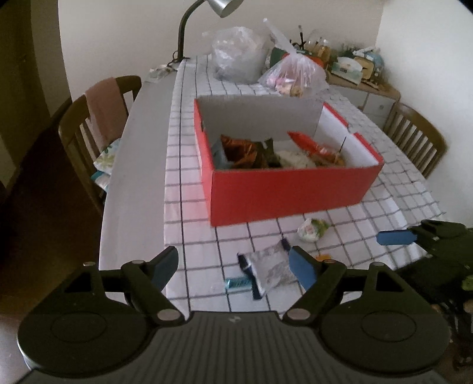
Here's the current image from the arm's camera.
Query: Could a parallel gripper set to 2 centimeters close around the small white-and-green packet? Yes or no?
Result: no
Query: How far would I have to move to get from the cluttered cabinet at pixel (358, 73) to the red cardboard box at pixel (290, 189) in a straight line, in centimetres? Tell me briefly.
Result: Roughly 104.1 centimeters in a straight line.
Query: Would you say the small white-and-green packet or the tiny teal sweet is farther from the camera? Answer in a sentence.
Result: It's the small white-and-green packet.
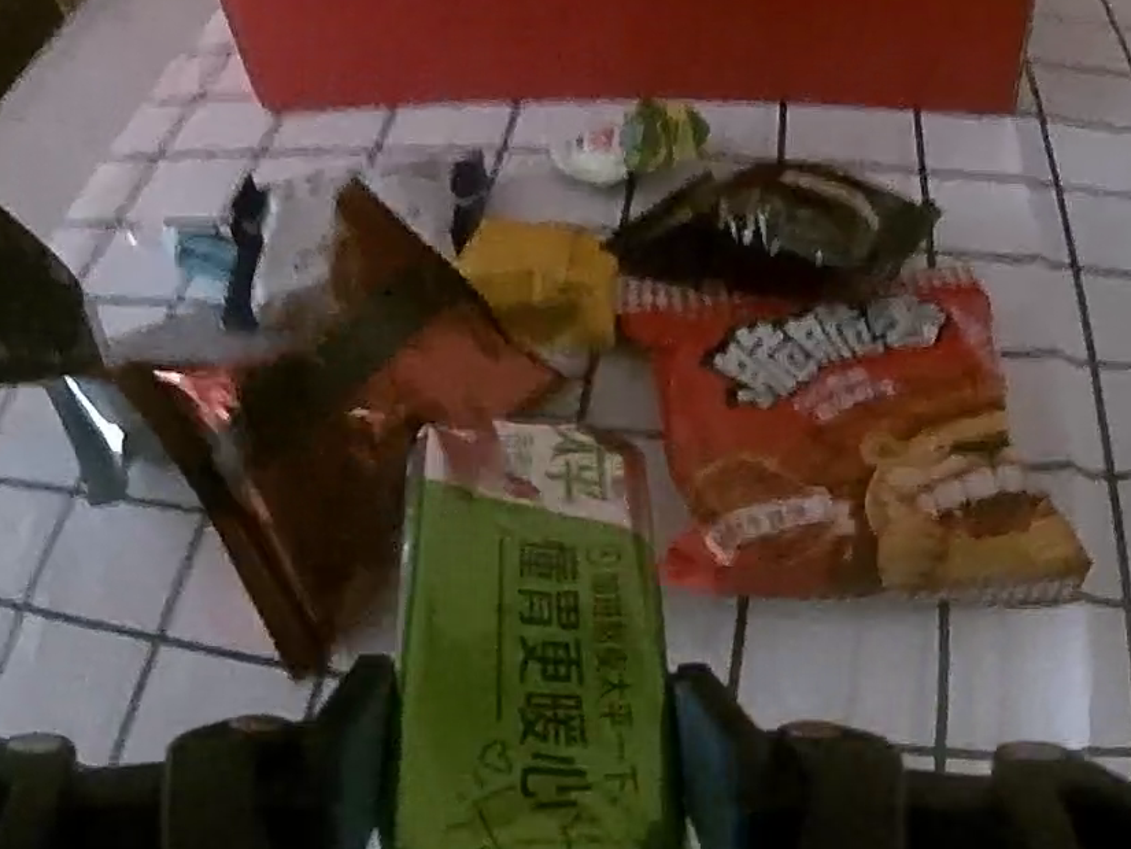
Query: How far would I have to move to get from the yellow pack at pixel (546, 280) to the green packet at pixel (532, 678) in a straight line, in centimetres? Tell me briefly.
Result: Roughly 15.7 centimeters in a straight line.
Query: Would you say the green packet or the dark wrapper is farther from the camera? Answer in a sentence.
Result: It's the dark wrapper.
